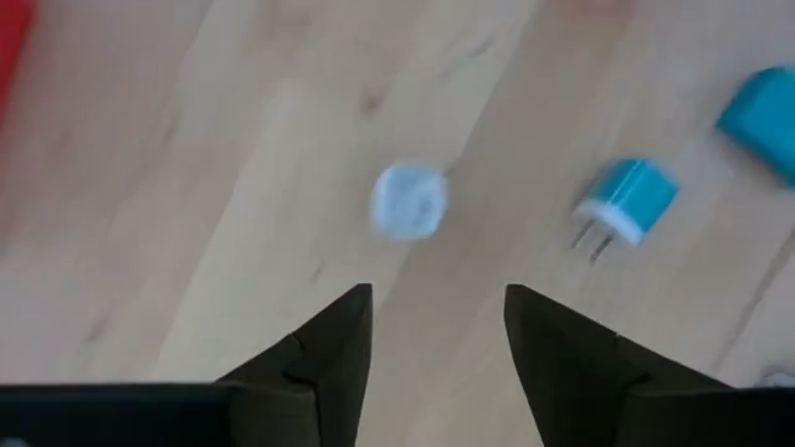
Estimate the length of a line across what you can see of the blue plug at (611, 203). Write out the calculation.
True span ≈ 3.1 cm
Edge pixels: (593, 188), (646, 231)
Apparent span = √((646 − 593)² + (231 − 188)²) = 68 px
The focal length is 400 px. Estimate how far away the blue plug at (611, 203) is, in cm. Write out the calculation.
Distance from the camera = focal length × true span ÷ apparent span = 400 × 3.1 ÷ 68 = 18.2 cm
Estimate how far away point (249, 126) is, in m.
0.20
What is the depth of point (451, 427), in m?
0.22
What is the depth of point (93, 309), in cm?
20.2
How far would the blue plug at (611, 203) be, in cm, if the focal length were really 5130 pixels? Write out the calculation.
Distance from the camera = focal length × true span ÷ apparent span = 5130 × 3.1 ÷ 68 = 233.9 cm
